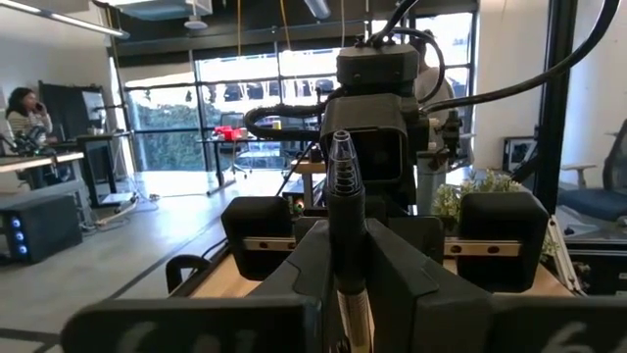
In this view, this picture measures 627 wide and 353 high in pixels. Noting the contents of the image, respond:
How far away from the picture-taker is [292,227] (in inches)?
8.34

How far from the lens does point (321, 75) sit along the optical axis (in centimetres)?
466.6

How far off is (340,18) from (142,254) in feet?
12.28

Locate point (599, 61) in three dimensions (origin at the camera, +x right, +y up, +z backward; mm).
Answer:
(2803, 1177, -3119)

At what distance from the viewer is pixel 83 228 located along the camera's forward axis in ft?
11.00

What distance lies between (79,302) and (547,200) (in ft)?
8.79

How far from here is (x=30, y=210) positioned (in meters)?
2.69

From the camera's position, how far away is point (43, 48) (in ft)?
12.63

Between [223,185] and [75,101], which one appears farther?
[223,185]

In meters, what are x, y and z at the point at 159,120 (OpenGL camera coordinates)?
(-2.471, 0.938, -4.957)

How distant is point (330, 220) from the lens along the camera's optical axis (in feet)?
0.29

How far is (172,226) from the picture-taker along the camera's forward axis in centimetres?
353.5

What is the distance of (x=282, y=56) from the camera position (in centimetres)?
465.8

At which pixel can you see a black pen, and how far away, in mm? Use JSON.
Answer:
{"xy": [345, 196], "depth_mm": 83}

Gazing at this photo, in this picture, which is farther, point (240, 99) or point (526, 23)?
point (240, 99)

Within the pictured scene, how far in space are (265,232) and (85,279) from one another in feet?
9.61

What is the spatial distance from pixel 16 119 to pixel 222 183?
2.52 m

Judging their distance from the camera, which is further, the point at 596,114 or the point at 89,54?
the point at 89,54
